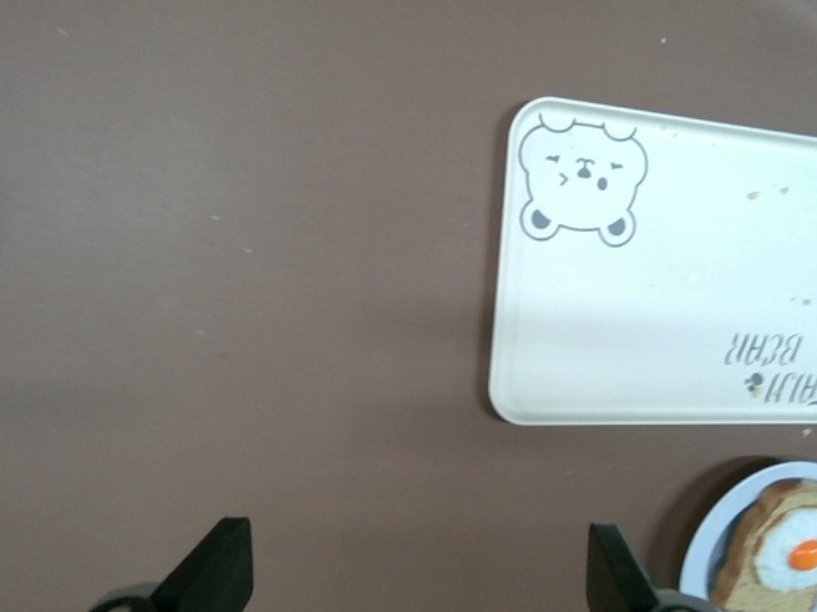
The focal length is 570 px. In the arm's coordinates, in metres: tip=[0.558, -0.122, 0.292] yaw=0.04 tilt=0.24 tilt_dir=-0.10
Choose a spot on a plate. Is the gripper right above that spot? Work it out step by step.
Plate: at (686, 261)
Spot straight below the gripper: (353, 374)
Error right in the image: about 0.294 m
Error up in the image: about 0.082 m
Image right, in the arm's axes = (cos(yaw), sin(yaw)) = (cos(0.04), sin(0.04)) = (0.999, 0.040)
Image up, in the arm's axes = (-sin(yaw), cos(yaw)) = (-0.040, 0.999)
Move = error right * image right + error up * image up = 0.294 * (0.999, 0.040) + 0.082 * (-0.040, 0.999) = (0.290, 0.094) m
Goal = tip + move = (0.558, -0.122) + (0.290, 0.094) = (0.848, -0.028) m
Distance to move = sqrt(0.290^2 + 0.094^2) = 0.305 m
Lined up (within 0.02 m)? 0.305 >= 0.02, so no
